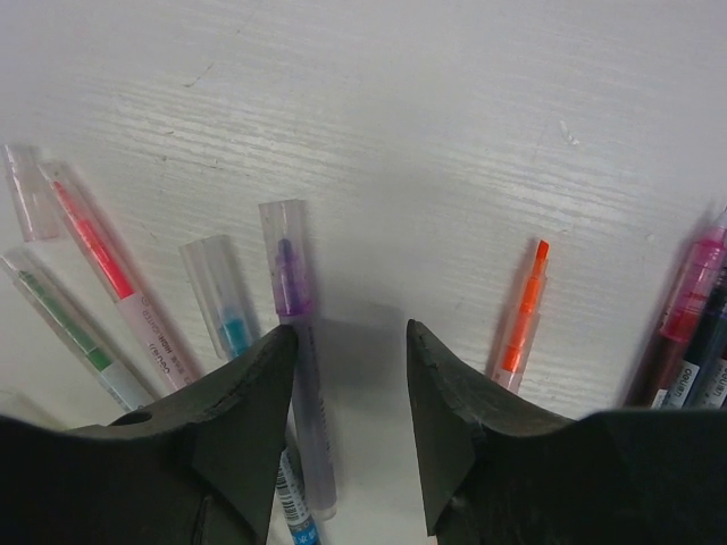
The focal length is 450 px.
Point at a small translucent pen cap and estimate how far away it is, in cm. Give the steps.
Pixel: (31, 203)
Endpoints: (16, 145), (42, 239)
Apparent span = √((42 − 16)² + (239 − 145)²) = 98 px
True span ≈ 3.3 cm
Distance from the camera = focal length × true span ÷ apparent span = 450 × 3.3 ÷ 98 = 15.2 cm
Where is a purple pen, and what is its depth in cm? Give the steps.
Pixel: (281, 218)
Endpoints: (280, 201), (316, 515)
Apparent span = √((316 − 280)² + (515 − 201)²) = 316 px
True span ≈ 11.8 cm
Distance from the camera = focal length × true span ÷ apparent span = 450 × 11.8 ÷ 316 = 16.8 cm
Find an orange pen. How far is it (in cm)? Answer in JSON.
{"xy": [520, 332], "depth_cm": 15.5}
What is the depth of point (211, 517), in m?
0.07
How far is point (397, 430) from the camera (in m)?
0.17
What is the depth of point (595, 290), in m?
0.16
